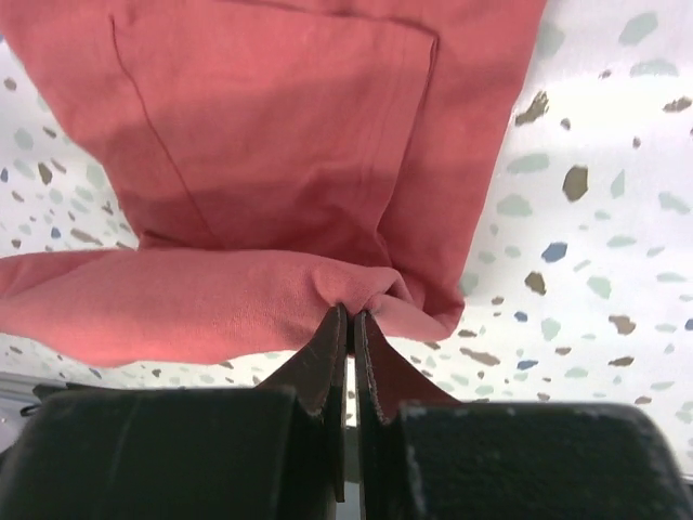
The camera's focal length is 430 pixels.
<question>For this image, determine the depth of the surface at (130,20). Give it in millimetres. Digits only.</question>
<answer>226</answer>
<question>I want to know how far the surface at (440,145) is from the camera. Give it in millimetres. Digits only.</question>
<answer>226</answer>
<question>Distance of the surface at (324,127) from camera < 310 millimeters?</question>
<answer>Yes.</answer>
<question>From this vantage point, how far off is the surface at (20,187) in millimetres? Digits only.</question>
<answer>348</answer>
